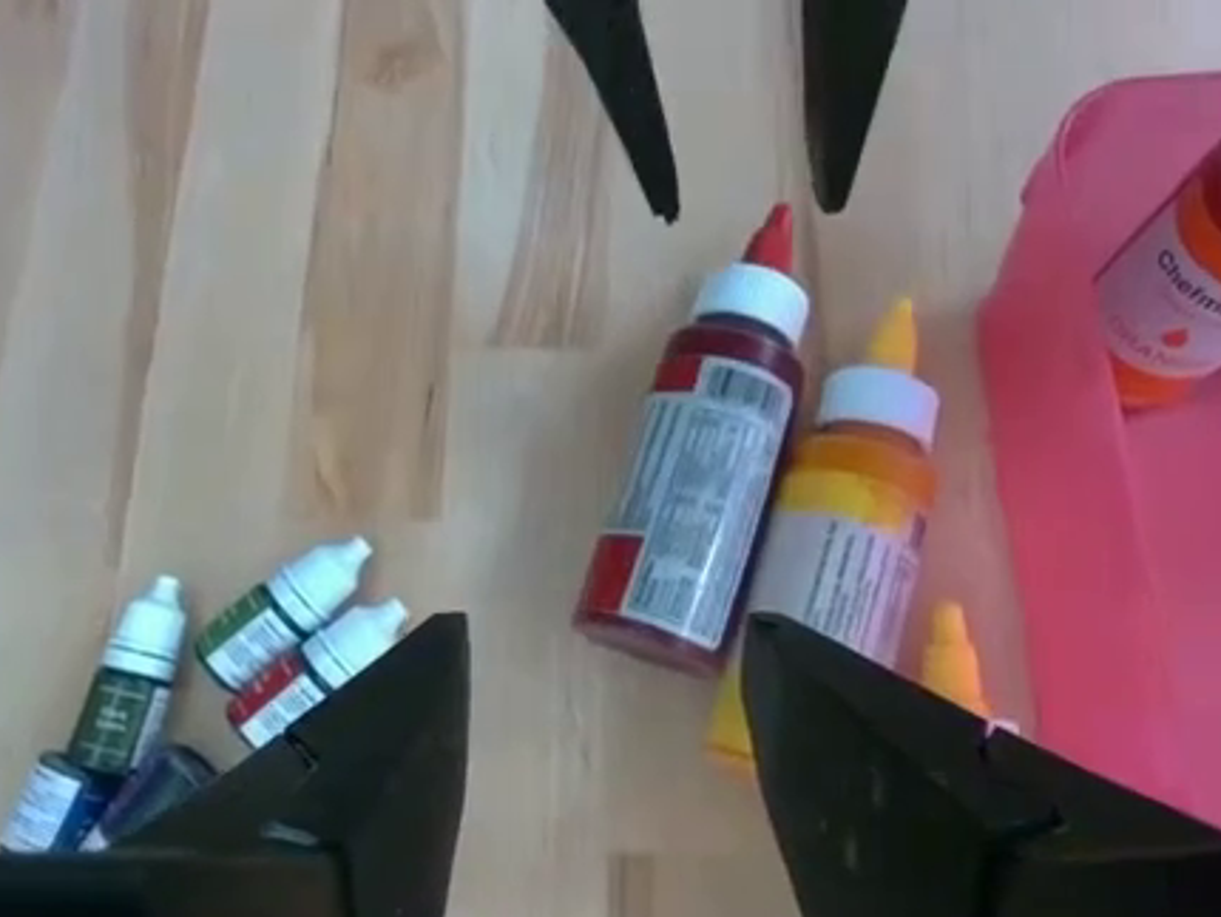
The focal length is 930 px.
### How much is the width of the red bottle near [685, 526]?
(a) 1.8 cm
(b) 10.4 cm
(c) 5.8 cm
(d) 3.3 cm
(d)

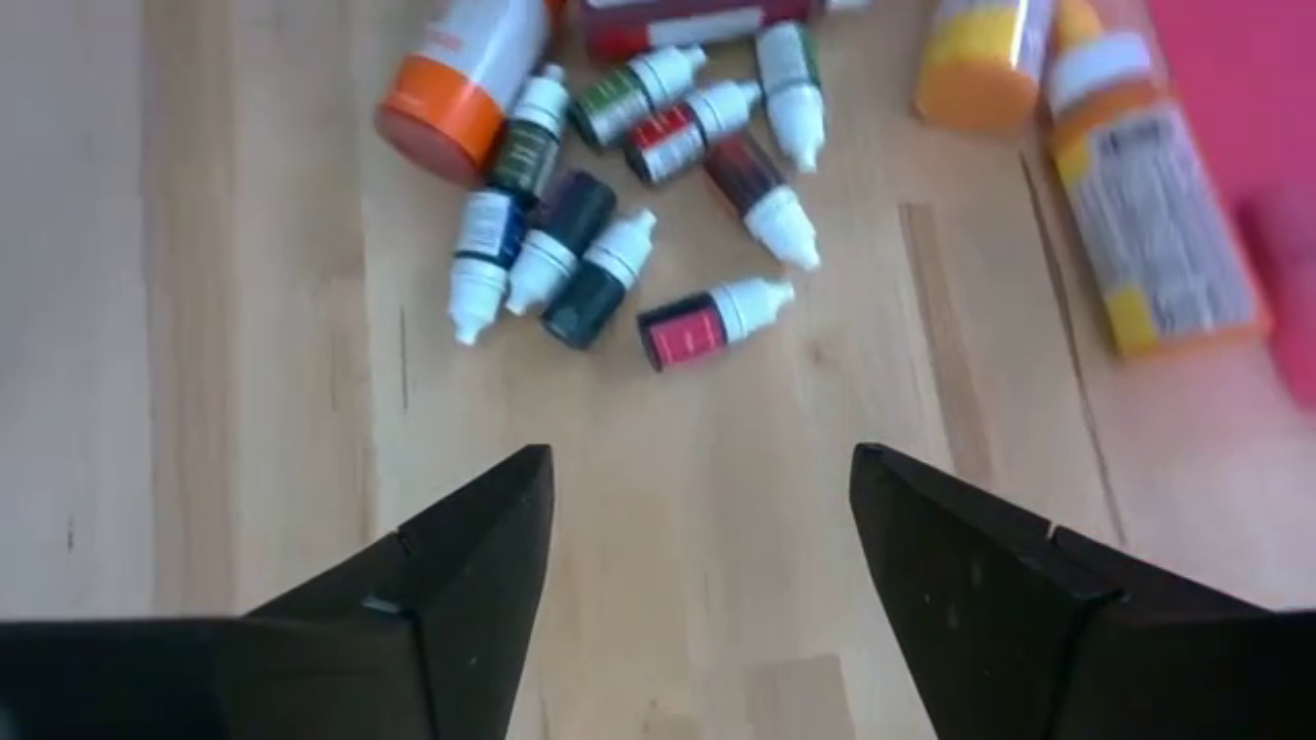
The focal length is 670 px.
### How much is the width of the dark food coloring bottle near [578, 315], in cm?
1.6 cm

